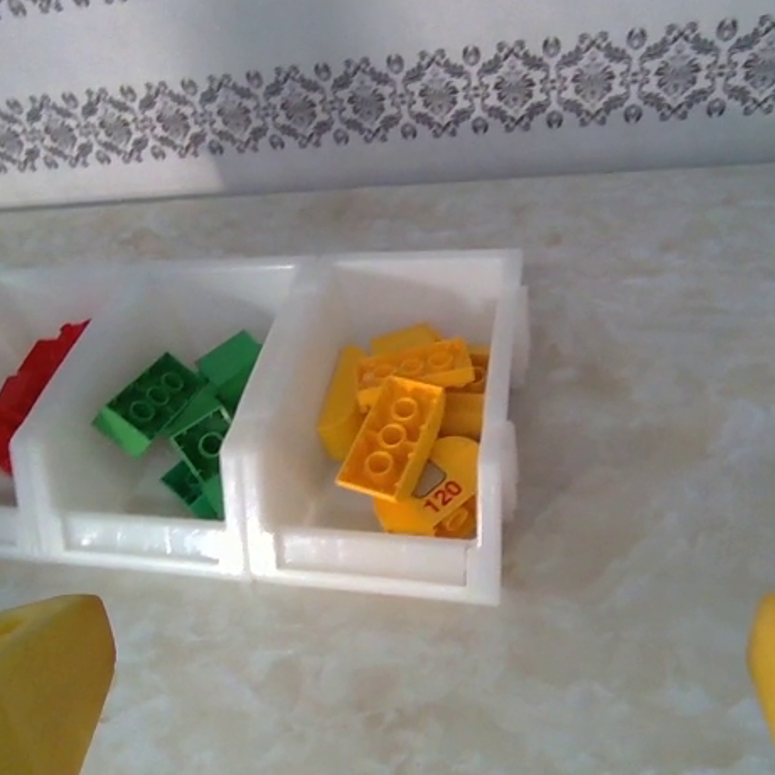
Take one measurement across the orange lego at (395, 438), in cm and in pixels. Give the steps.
Real size ≈ 3.6 cm
Endpoints: (364, 423), (429, 455)
Apparent size = √((429 - 364)² + (455 - 423)²) = 72 px
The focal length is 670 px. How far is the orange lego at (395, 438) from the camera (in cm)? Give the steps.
Depth = focal length · real size / apparent size = 670 · 3.6 / 72 = 33.5 cm
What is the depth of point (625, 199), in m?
0.504
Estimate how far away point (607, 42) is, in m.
0.469
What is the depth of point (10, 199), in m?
0.673
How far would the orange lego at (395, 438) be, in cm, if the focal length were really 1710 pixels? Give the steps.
Depth = focal length · real size / apparent size = 1710 · 3.6 / 72 = 85.5 cm
